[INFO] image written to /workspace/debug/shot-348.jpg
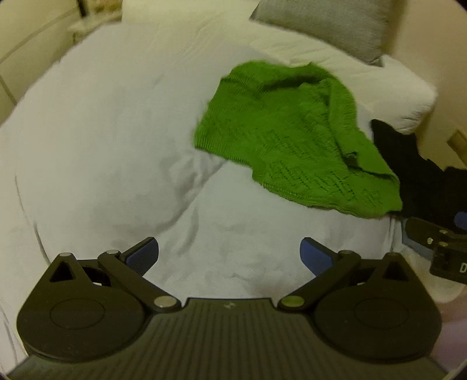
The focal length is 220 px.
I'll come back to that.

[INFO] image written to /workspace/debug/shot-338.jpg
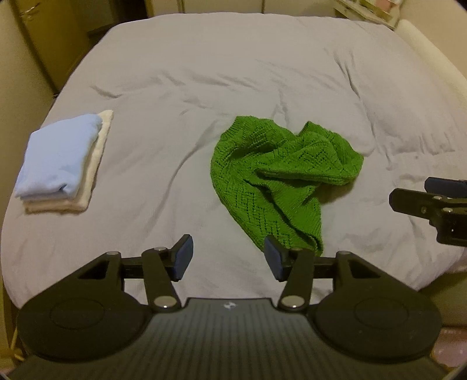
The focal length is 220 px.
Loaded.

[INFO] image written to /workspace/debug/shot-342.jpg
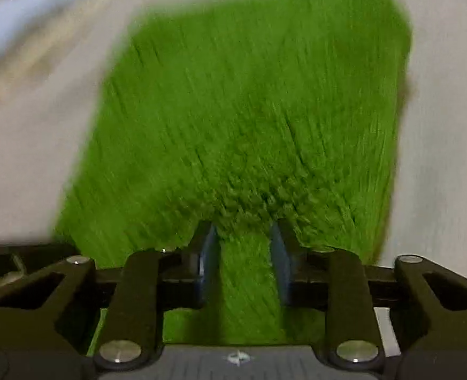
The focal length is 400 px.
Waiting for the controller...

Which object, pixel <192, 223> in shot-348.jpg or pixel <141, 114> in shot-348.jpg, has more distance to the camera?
Pixel <141, 114> in shot-348.jpg is further.

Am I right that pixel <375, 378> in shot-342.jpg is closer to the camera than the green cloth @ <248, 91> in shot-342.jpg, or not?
Yes

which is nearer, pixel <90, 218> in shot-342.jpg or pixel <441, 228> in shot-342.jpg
It looks like pixel <441, 228> in shot-342.jpg is nearer.

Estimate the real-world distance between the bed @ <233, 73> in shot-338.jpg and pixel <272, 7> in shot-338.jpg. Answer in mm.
~1555 mm

